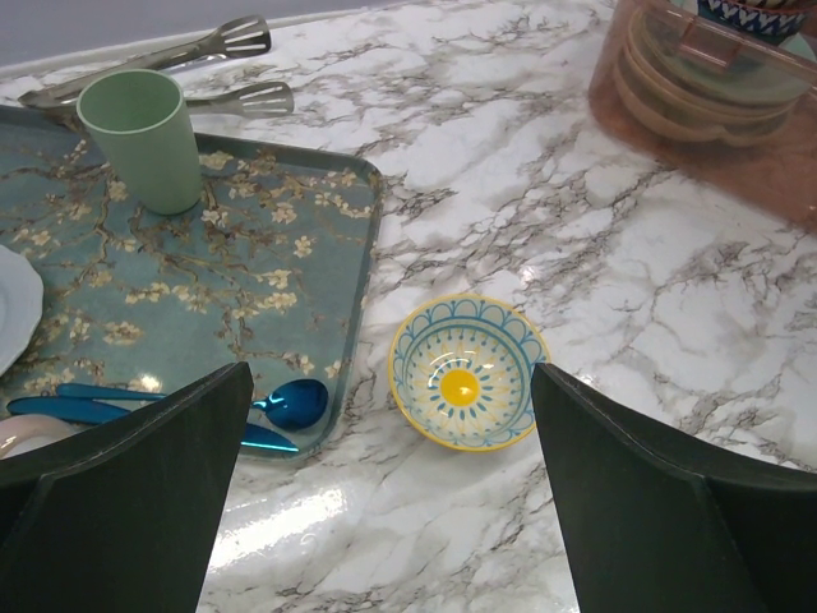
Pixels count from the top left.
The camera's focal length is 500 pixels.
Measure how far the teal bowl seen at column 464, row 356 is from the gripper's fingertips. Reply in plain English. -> Measured from the fingertips, the teal bowl seen at column 464, row 356 is 271 millimeters away.
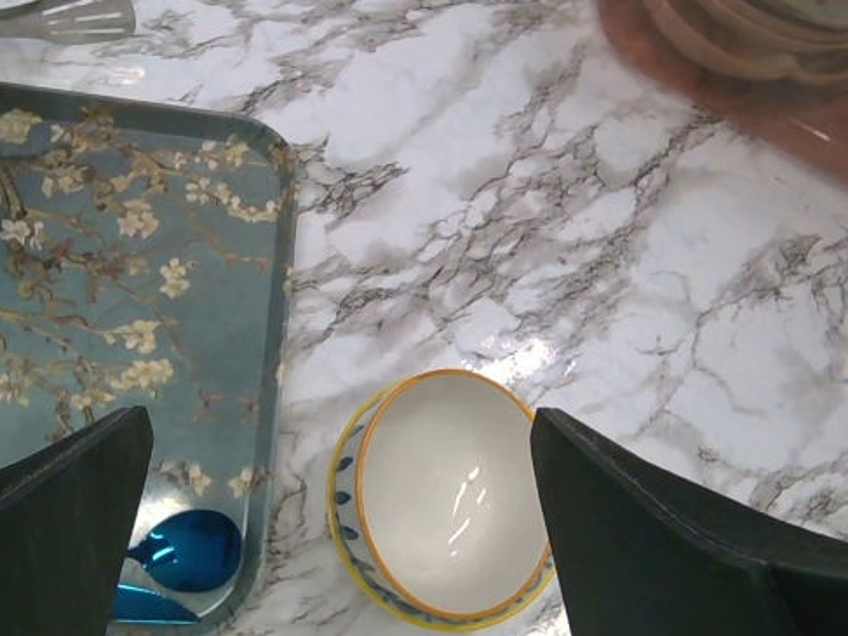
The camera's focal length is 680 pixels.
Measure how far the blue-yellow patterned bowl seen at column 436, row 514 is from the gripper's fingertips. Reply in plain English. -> Measured from the fingertips, the blue-yellow patterned bowl is 238 millimeters away.
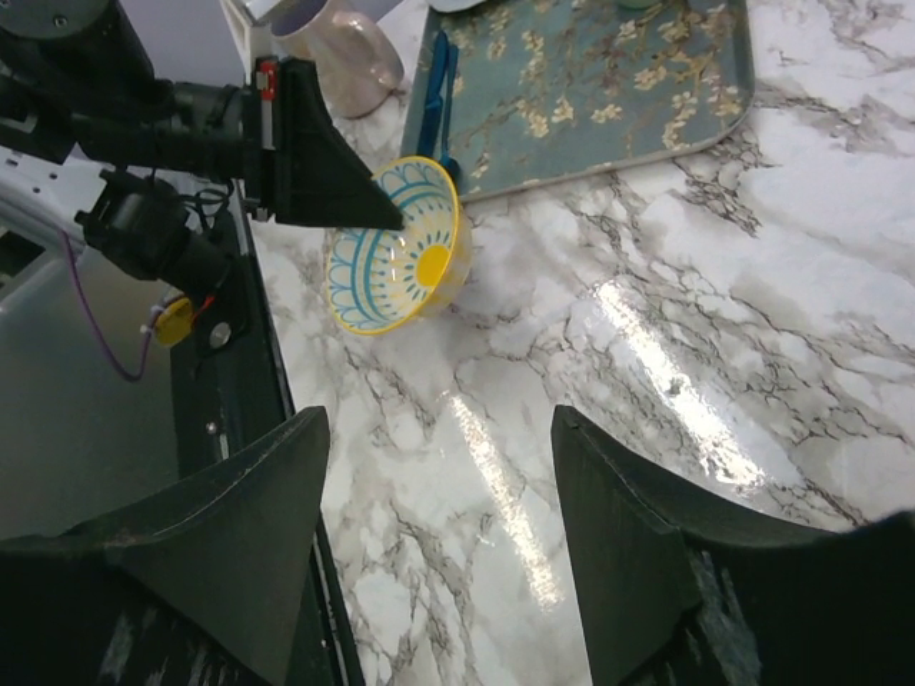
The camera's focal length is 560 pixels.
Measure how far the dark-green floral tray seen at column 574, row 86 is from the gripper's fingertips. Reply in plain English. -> Measured from the fingertips, the dark-green floral tray is 437 millimeters away.
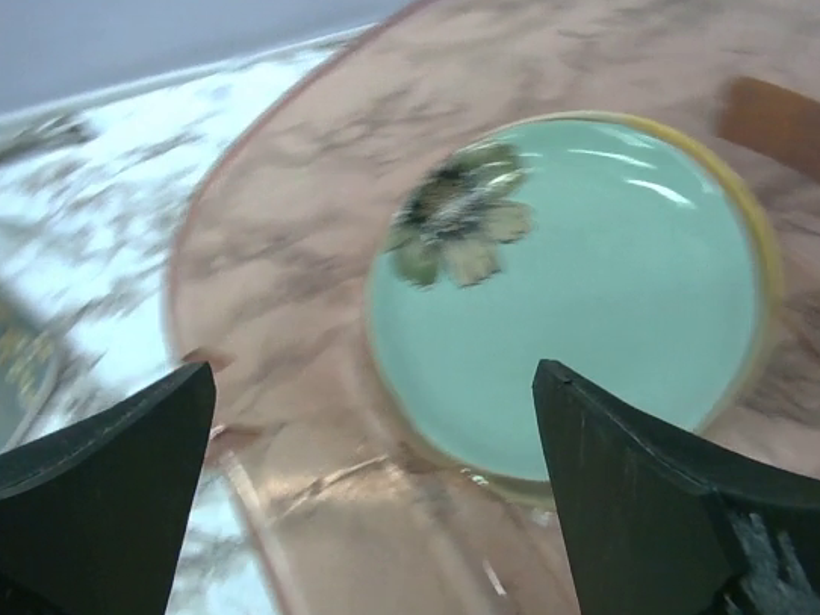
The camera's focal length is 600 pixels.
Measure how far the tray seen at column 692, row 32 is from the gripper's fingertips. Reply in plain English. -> Measured from the fingertips, the tray seen at column 692, row 32 is 399 millimeters away.
